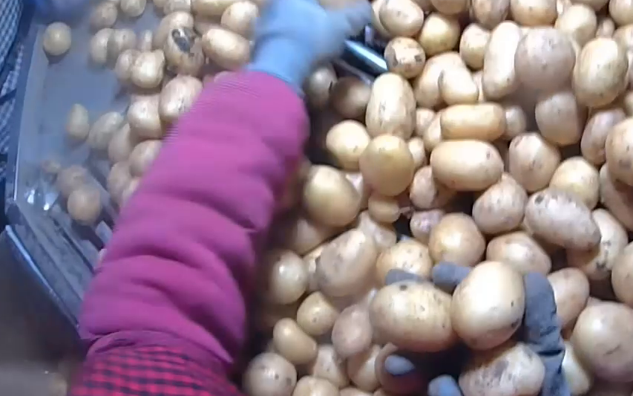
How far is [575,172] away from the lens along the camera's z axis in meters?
0.350

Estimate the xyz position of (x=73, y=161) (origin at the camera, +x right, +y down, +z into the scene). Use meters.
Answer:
(-0.332, -0.045, 0.555)

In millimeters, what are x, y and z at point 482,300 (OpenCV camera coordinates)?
(98, 62, 254)

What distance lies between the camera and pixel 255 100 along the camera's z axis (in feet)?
1.066

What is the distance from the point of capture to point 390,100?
1.384 feet

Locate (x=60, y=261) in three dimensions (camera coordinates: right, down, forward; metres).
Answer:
(-0.313, 0.079, 0.489)

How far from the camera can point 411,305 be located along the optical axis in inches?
11.23

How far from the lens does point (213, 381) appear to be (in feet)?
0.737

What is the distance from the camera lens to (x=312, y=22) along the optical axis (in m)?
0.374

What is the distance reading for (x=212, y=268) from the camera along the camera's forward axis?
28.4 centimetres

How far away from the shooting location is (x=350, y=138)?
434mm

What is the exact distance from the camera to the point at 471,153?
0.359 m
